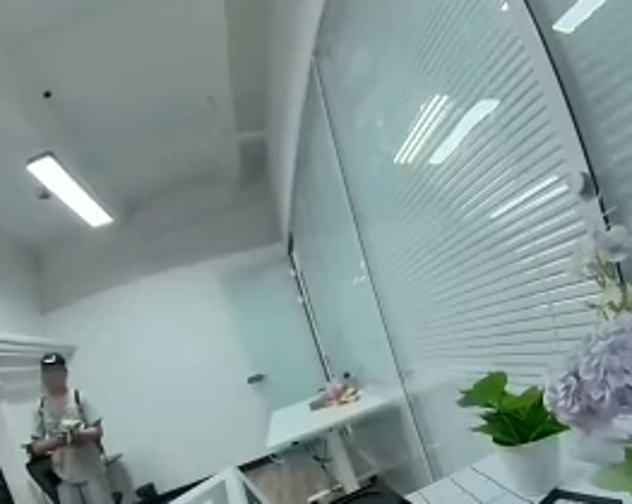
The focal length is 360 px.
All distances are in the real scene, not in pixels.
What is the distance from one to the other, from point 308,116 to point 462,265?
155.6cm

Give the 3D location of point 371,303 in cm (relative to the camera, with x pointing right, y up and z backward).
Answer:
(22.4, -21.1, -153.4)

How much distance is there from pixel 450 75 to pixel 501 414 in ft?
2.186

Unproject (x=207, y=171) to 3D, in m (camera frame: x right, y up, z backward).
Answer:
(-1.244, 0.927, -4.534)

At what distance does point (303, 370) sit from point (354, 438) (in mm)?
1560

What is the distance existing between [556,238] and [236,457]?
4378mm

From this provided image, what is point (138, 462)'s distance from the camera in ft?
12.878

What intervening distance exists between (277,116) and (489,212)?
8.708 ft

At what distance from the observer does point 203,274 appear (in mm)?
4503

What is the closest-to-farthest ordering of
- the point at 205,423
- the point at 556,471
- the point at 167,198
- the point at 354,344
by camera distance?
the point at 556,471 → the point at 354,344 → the point at 205,423 → the point at 167,198

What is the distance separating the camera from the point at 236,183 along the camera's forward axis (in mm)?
4803

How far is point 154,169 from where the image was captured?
4.210 metres

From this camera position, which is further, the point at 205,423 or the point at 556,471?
the point at 205,423

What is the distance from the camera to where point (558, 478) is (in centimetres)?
38.3

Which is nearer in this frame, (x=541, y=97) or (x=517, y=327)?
(x=541, y=97)

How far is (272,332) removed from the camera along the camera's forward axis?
14.156 feet

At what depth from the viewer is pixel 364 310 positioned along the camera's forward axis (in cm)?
168.1

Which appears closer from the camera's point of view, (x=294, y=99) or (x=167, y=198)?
(x=294, y=99)

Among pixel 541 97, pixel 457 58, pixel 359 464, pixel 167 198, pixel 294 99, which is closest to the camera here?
pixel 541 97

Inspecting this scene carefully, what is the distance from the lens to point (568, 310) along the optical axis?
463mm

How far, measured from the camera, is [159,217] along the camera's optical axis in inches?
184.43

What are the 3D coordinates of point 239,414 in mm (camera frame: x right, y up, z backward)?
(-965, -1770, -4069)

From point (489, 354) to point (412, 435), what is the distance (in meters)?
0.890
